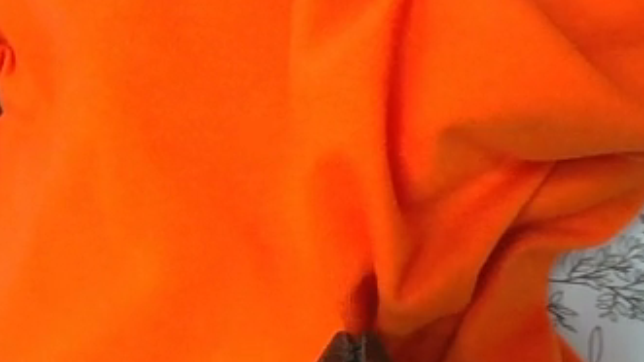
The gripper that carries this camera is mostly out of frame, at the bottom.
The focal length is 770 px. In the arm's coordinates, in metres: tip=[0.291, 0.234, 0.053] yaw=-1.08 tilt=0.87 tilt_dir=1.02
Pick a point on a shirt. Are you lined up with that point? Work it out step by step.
Shirt: at (246, 164)
Going straight down, the gripper lands at: (444, 307)
Gap right in the picture ≈ -0.025 m
Gap up in the picture ≈ 0.035 m
Picture right, in the arm's axes = (cos(yaw), sin(yaw)) = (cos(-1.08), sin(-1.08)) = (0.471, -0.882)
Picture up, in the arm's axes = (-sin(yaw), cos(yaw)) = (0.882, 0.471)
Move = gap right · picture right + gap up · picture up = -0.025 · (0.471, -0.882) + 0.035 · (0.882, 0.471) = (0.019, 0.039) m
New position = tip + move = (0.291, 0.234) + (0.019, 0.039) = (0.310, 0.273) m
Distance to move = √(0.019² + 0.039²) = 0.043 m
Lined up (within 0.02 m)? 0.043 ≥ 0.02, so no
